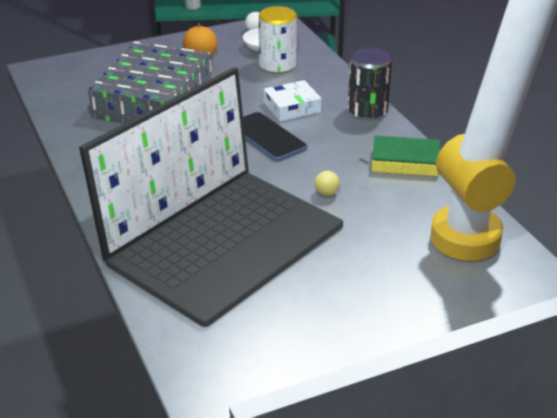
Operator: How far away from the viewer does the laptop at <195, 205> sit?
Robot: 1.49 m.
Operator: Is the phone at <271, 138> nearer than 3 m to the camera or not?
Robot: Yes.
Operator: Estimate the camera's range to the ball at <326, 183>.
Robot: 1.51 m.
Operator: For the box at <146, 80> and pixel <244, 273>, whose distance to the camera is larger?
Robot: The box at <146, 80>.
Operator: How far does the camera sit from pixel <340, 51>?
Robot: 3.40 m.
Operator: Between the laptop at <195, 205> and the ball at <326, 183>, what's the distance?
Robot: 0.21 m.
